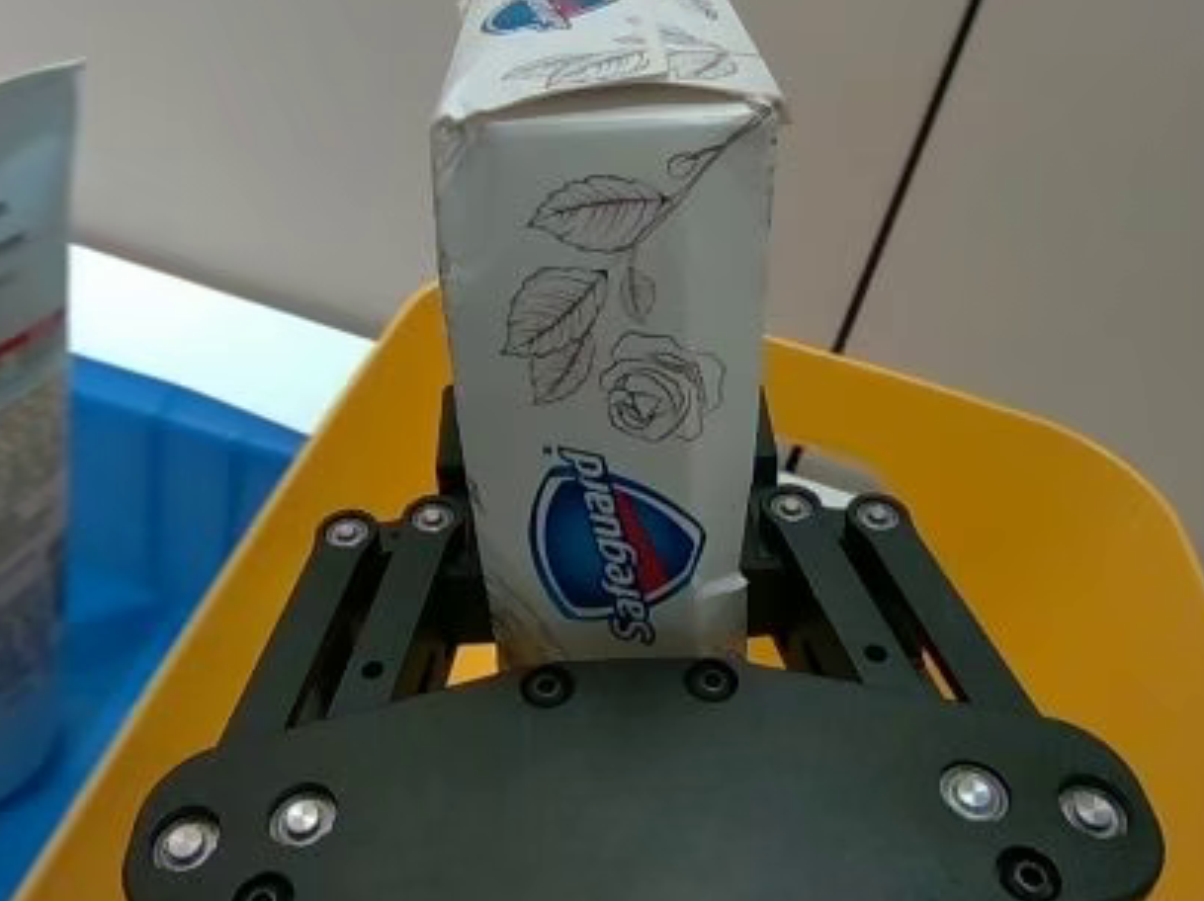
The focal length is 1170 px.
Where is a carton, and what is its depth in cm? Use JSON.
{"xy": [609, 111], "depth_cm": 11.2}
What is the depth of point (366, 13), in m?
0.426
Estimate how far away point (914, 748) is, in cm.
11.3
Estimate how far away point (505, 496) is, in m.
0.136
